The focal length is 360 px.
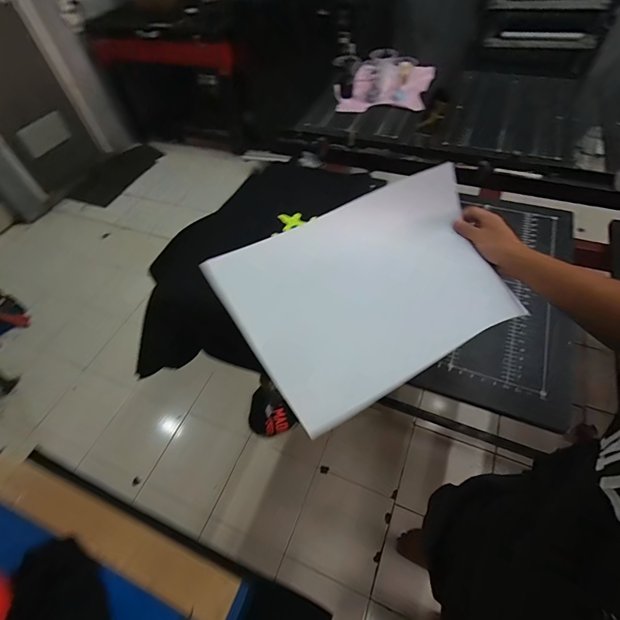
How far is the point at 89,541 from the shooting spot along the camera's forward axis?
17.55 inches

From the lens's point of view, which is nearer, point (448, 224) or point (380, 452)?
point (448, 224)

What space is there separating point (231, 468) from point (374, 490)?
0.584 meters

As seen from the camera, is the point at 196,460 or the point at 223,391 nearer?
the point at 196,460

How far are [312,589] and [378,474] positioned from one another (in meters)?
0.447

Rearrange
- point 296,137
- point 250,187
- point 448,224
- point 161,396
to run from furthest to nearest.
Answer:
1. point 161,396
2. point 296,137
3. point 250,187
4. point 448,224

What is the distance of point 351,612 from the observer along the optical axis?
1205 mm

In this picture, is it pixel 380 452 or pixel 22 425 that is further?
pixel 22 425

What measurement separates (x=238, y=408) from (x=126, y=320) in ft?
3.136

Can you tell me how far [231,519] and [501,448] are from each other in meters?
1.085

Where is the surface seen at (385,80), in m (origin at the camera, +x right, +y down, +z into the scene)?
(0.302, -0.912, 1.440)

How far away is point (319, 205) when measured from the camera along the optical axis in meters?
1.151

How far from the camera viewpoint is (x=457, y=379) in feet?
2.231

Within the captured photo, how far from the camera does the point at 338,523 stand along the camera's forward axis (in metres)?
1.367

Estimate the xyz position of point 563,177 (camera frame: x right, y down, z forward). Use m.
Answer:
(0.700, -0.366, 1.000)

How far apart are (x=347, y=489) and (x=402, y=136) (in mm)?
1430

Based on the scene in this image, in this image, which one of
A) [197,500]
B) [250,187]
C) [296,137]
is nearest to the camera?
[250,187]

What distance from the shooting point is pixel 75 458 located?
65.93 inches

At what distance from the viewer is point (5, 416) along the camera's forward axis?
1.749 m

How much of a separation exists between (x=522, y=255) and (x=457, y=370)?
250 millimetres

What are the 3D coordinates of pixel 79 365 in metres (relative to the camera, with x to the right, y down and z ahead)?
(-1.231, 0.299, 1.936)

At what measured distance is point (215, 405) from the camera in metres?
1.630

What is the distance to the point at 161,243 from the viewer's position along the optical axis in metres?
2.439
